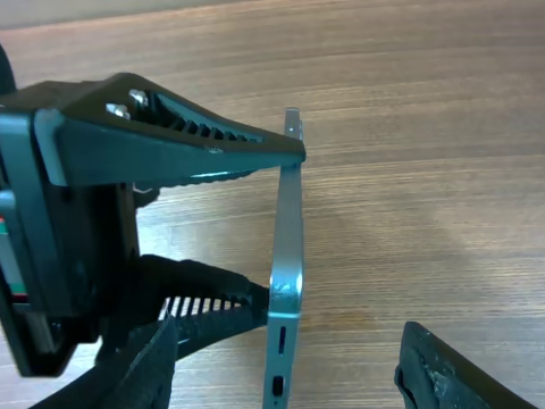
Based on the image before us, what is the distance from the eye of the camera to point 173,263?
186 millimetres

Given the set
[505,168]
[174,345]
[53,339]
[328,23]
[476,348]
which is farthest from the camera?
[328,23]

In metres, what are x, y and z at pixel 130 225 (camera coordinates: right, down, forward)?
(-0.067, 0.010, 0.177)

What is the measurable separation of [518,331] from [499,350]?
0.080ft

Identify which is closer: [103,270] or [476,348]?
[103,270]

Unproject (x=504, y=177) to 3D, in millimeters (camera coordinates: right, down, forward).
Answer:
(227, -26, 348)

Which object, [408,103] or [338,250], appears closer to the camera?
[338,250]

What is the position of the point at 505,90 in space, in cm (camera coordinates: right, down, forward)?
(24.9, -12.2, 37.9)

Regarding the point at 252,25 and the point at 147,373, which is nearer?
the point at 147,373

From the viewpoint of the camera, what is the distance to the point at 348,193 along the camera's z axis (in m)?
0.36

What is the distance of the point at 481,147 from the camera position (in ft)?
1.19

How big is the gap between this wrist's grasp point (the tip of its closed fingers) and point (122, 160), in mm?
68

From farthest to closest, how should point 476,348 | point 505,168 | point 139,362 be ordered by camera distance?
point 505,168 > point 476,348 > point 139,362

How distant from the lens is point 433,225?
342mm

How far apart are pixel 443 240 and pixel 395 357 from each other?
0.11m

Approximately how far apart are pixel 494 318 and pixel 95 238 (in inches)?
12.63

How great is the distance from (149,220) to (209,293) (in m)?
0.23

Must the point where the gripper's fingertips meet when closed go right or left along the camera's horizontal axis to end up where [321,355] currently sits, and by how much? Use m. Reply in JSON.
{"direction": "right", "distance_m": 0.039}

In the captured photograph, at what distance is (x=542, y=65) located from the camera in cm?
38.3

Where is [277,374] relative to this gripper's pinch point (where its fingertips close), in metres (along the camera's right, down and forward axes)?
(-0.003, 0.008, -0.003)

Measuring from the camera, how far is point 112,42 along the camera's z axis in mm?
466

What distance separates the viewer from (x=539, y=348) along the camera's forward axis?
298 mm

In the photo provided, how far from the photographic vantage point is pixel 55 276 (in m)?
0.12

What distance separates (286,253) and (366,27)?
1.366 feet

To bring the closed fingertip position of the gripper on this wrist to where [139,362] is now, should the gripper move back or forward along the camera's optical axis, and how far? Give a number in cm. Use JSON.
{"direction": "back", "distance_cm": 2.1}

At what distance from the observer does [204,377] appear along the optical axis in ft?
1.07

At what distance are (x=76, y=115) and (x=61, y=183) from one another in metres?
0.02
